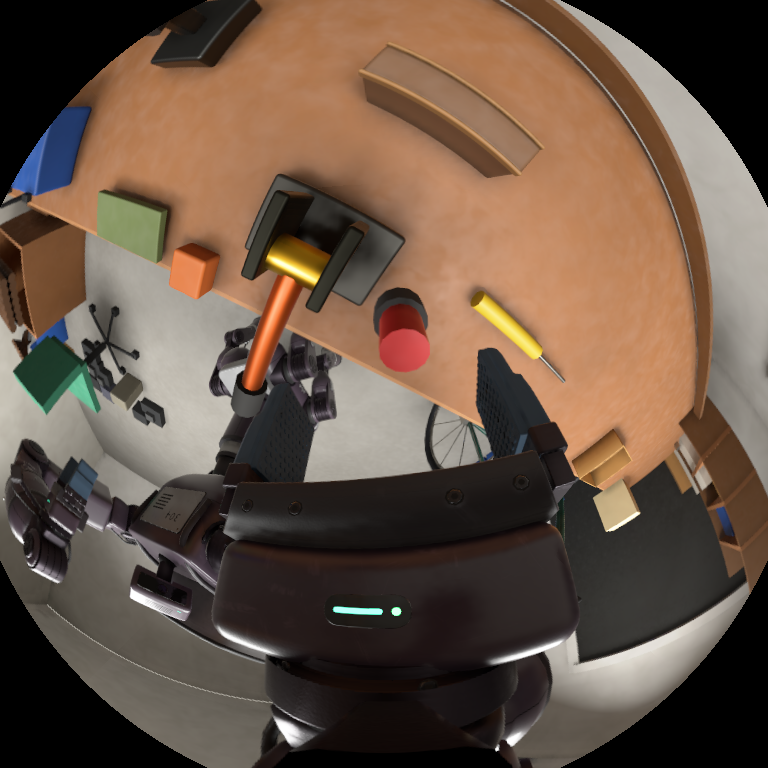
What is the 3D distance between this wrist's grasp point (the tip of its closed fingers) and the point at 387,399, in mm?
1563

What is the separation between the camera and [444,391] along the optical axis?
501 mm

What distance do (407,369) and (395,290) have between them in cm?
8.3

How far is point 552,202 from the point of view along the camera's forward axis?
0.847 ft

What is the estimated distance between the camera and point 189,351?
1410 mm

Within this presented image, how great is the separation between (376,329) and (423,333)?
0.06 metres

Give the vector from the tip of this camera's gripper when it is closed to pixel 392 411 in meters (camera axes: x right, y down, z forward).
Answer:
(0.058, 0.186, 1.634)

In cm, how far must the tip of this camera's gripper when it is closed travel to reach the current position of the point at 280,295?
20.8

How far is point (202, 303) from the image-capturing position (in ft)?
3.94

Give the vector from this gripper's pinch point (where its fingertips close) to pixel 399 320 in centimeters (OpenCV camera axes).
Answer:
(1.1, -5.5, 6.2)

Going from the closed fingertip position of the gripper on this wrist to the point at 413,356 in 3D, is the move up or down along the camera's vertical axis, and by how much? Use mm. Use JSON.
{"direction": "up", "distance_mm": 27}

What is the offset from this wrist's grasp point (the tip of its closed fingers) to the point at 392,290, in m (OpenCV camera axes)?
(0.007, -0.096, 0.104)

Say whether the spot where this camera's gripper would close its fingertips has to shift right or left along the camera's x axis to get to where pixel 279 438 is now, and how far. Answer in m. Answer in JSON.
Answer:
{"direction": "left", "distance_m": 0.049}

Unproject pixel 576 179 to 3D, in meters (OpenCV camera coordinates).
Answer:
(0.302, -0.321, 0.223)

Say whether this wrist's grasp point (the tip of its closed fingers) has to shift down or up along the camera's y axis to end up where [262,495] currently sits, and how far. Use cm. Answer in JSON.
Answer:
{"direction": "down", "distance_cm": 2.9}

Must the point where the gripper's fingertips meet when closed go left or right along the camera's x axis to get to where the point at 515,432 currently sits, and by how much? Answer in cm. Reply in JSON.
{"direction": "right", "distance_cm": 4.4}

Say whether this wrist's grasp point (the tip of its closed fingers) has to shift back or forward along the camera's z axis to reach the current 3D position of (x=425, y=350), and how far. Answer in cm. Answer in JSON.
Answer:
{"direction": "forward", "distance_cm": 6.2}

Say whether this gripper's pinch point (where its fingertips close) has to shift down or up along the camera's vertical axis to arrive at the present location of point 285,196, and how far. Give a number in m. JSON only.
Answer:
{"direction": "up", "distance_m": 0.177}

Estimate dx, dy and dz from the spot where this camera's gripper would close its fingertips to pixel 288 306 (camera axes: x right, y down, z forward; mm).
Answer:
(-115, -97, 147)

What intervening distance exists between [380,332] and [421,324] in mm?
34
